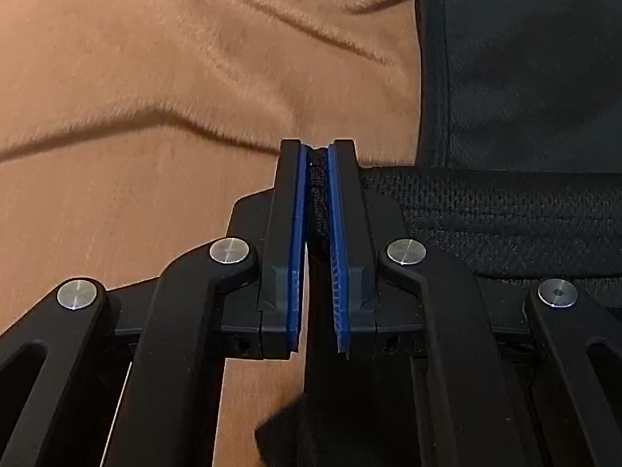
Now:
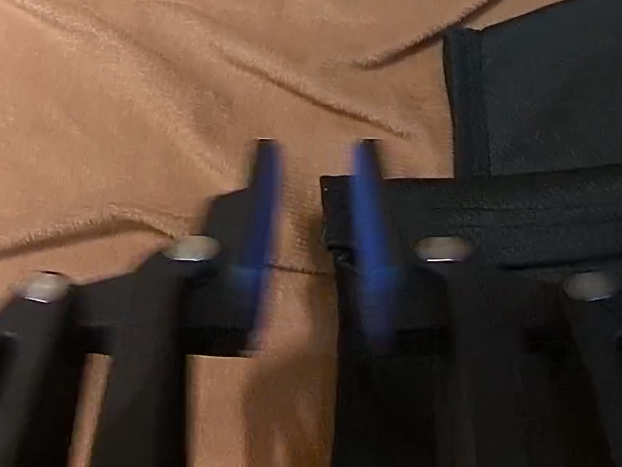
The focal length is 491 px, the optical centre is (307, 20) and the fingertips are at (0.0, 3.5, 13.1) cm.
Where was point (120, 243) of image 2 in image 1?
[149, 138]
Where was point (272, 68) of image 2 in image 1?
[280, 6]
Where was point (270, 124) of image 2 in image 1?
[278, 46]
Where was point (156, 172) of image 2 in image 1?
[183, 80]
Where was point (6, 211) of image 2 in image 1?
[47, 112]
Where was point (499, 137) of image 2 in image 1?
[459, 67]
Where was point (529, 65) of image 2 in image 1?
[484, 16]
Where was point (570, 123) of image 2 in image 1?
[522, 61]
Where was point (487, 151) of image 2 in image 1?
[448, 78]
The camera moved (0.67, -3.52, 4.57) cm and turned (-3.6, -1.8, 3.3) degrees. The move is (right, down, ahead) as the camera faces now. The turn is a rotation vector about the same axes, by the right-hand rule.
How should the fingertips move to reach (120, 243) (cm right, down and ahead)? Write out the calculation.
Match in image 1: (149, 138)
Lens distortion: too large to triangulate
Depth ≈ 13.6 cm
Right of the camera ≈ -6.0 cm
Down from the camera ≈ 7.1 cm
From the fingertips = (right, down, depth) − fingertips = (-6.0, 7.1, 13.6) − (0.0, 3.5, 13.1) = (-6.0, 3.6, 0.5) cm
Between the fingers? no
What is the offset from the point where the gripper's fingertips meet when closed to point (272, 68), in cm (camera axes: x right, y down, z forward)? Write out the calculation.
Match in image 1: (280, 6)
Lens distortion: small
Corrected for the turn = (280, 6) rotated by (3.6, 1.8, -3.3) degrees = (294, -24)
Disparity in y = -24 − 68 = -92 px
Pixels from centre = -24 − 20 = -44 px
Depth = (focal length × move down − pixels from centre × move ahead) / disparity = (491 × (-3.52) − (-44) × 4.57) / (-92) = (-1728.32 − (-201.08)) / (-92) = -1527.24 / (-92) = 16.6 cm
Right of the camera = (x − centre x) × depth / focal length = (272 − 307) × 16.6 / 491 = -1.2 cm
Down from the camera = (y − centre y) × depth / focal length = (68 − 20) × 16.6 / 491 = 1.6 cm
From the fingertips = (right, down, depth) − fingertips = (-1.2, 1.6, 16.6) − (0.0, 3.5, 13.1) = (-1.2, -1.9, 3.5) cm
Between the fingers? no
